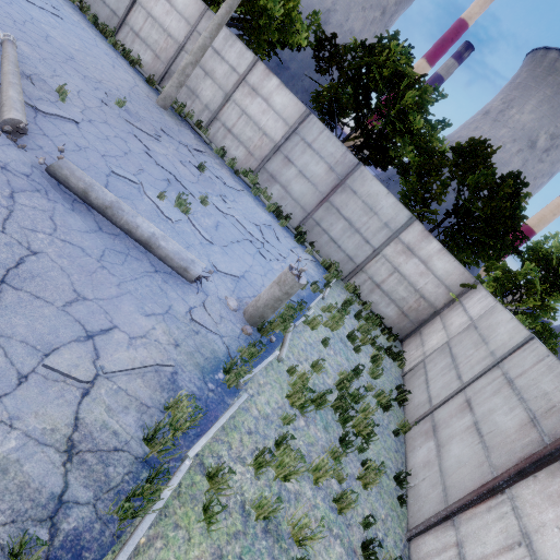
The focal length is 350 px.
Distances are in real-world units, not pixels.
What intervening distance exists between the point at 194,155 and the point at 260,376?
8.69 metres

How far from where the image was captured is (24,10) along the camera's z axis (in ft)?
34.0

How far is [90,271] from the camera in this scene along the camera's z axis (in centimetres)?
516

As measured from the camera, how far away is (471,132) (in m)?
70.9

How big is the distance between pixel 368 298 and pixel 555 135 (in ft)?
250

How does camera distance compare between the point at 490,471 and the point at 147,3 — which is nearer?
the point at 490,471

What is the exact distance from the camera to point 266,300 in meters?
6.83

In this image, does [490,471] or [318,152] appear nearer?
[490,471]

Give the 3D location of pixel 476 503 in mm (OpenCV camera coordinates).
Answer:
(3047, 3448, 5397)

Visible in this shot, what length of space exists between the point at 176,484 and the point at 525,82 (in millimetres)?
90759

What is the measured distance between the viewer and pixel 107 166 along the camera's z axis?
24.7ft

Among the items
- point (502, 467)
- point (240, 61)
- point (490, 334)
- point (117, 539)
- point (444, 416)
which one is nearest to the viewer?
point (117, 539)

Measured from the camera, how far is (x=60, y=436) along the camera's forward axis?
348 centimetres

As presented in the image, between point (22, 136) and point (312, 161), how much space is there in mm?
9848

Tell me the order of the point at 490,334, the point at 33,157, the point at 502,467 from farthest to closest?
the point at 490,334 → the point at 33,157 → the point at 502,467

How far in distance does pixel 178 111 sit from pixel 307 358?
38.7 ft

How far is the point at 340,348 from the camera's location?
9.43 metres

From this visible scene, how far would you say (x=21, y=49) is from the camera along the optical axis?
8458mm

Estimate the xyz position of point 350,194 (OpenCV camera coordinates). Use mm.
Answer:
(2797, -3338, 13406)

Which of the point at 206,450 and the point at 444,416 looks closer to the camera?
the point at 206,450

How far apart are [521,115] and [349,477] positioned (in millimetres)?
83676

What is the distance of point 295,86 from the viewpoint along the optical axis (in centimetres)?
7275

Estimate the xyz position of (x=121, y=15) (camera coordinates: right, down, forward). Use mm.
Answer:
(-6700, -11257, 14762)
